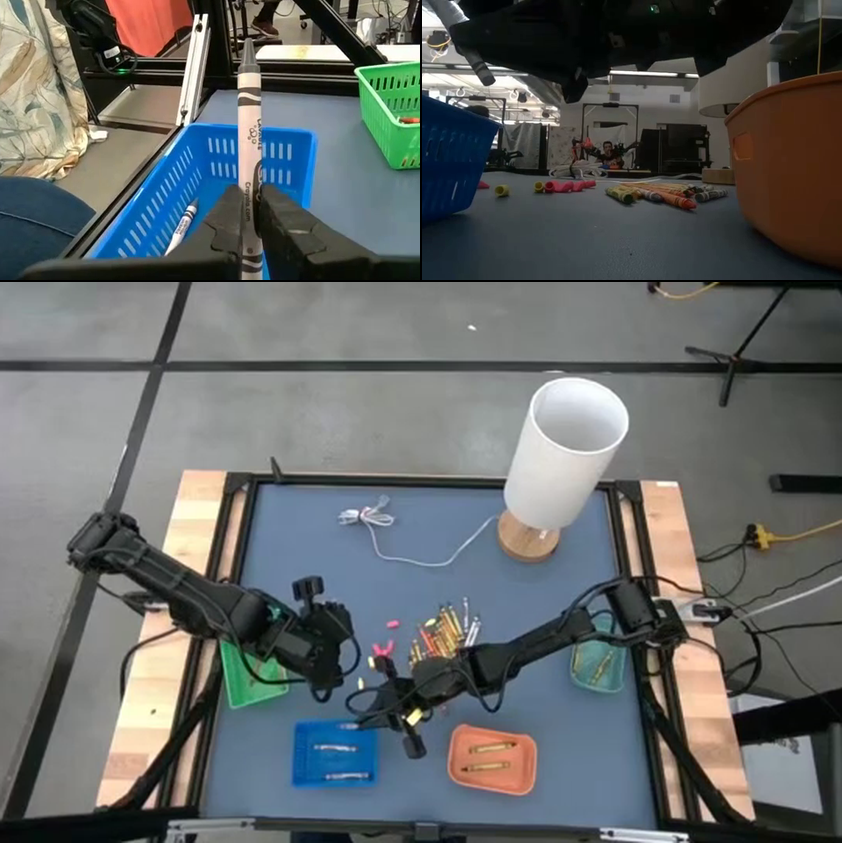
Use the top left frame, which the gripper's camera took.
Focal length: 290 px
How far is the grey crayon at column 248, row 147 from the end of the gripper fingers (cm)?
2 cm
